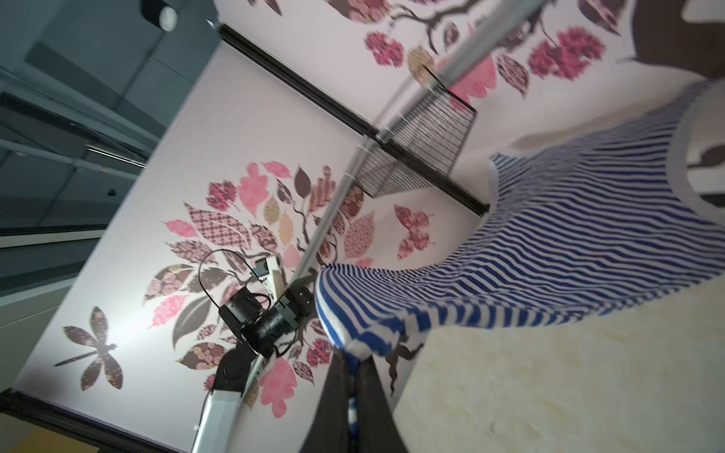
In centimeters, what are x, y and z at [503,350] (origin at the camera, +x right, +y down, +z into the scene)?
(32.8, 27.2, 55.1)

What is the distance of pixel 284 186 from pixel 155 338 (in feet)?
1.709

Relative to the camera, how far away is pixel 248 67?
746 millimetres

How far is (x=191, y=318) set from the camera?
70.6 centimetres

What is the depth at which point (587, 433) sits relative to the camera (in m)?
0.375

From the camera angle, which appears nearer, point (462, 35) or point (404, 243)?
point (462, 35)

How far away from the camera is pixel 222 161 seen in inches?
28.74

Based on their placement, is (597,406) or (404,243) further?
(404,243)

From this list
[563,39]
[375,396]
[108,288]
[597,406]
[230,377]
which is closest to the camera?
[375,396]

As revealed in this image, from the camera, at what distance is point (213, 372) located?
713 mm

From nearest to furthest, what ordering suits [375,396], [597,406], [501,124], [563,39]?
[375,396]
[563,39]
[597,406]
[501,124]

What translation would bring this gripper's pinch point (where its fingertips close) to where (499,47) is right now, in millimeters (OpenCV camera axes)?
(228, -296, 299)

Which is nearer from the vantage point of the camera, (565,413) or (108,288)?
(565,413)

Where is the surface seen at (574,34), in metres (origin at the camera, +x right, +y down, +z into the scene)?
(0.288, -0.222, 0.329)

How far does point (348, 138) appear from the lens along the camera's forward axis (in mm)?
818

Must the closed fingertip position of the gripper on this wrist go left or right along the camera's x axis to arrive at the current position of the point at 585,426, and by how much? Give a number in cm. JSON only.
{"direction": "right", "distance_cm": 35.0}

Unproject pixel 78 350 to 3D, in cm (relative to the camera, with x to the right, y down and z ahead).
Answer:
(-70.6, 32.5, 65.4)

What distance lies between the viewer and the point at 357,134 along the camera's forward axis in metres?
0.824

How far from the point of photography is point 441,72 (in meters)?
0.455

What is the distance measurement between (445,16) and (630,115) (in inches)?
12.21

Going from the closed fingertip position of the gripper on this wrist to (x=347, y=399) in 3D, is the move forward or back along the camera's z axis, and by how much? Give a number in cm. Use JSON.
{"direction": "back", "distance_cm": 2.5}

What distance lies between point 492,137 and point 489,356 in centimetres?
46.3

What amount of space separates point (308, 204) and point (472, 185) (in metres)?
0.527

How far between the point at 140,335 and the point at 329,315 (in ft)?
2.725

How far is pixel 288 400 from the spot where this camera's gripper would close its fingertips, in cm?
83.7

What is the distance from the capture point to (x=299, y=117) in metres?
0.782

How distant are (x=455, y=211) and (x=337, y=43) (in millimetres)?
620
